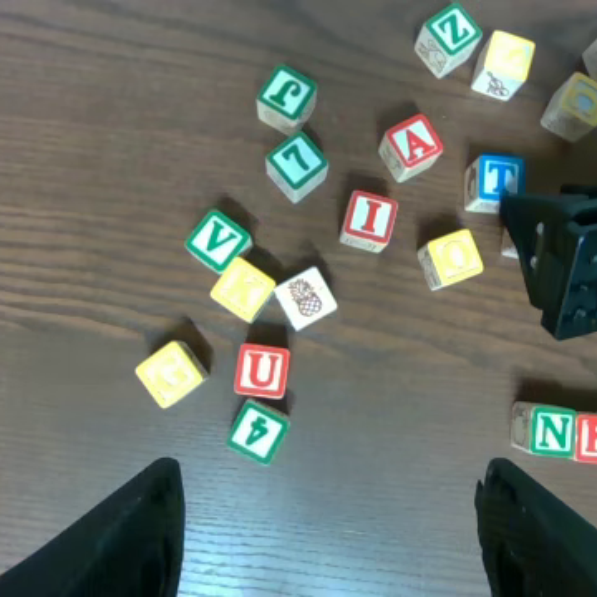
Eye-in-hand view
Horizontally, the K-sided block @ (410, 150) falls on this side of the gripper in the photo: right
In the photo, the K-sided block @ (410, 150) appears, relative to the yellow-faced cube @ (244, 287), more to the right.
Vertical direction of the yellow-faced cube @ (244, 287) from the K-sided block @ (410, 150) in the frame: down
